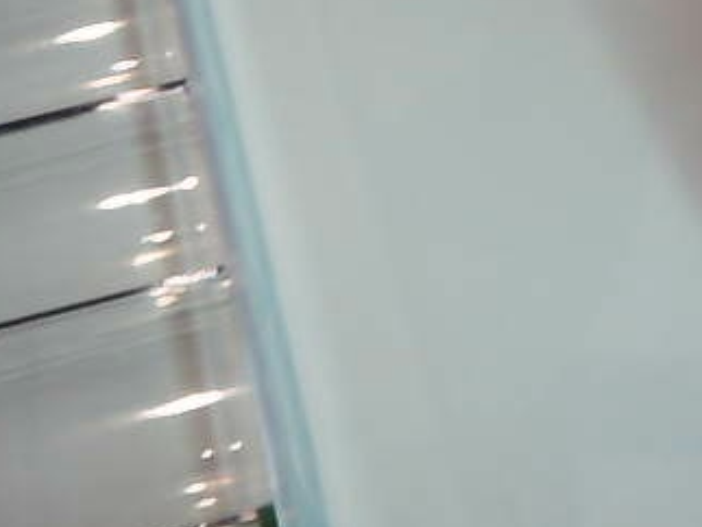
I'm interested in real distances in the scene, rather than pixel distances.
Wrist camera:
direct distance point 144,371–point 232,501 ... 2.8 cm.
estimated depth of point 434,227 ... 18.5 cm.
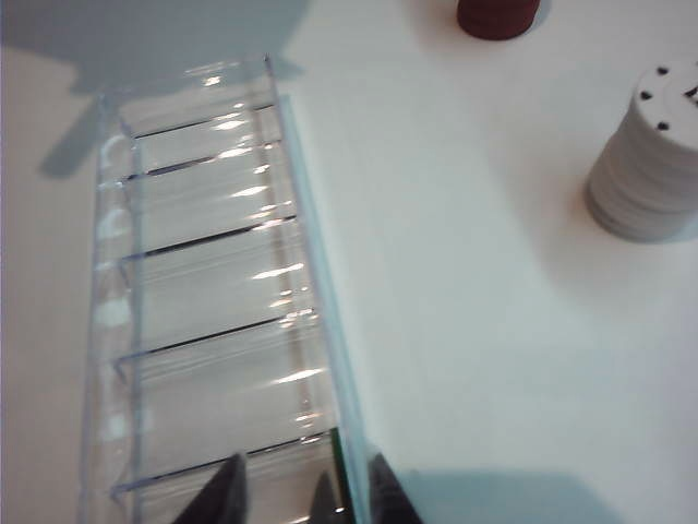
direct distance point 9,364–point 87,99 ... 14.0 cm.
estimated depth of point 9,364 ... 18.5 cm.
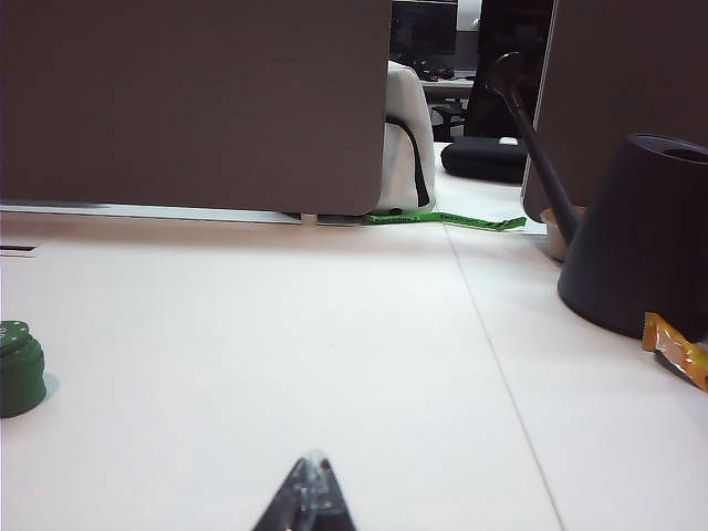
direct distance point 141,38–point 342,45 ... 24.6 cm.
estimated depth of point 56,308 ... 48.6 cm.
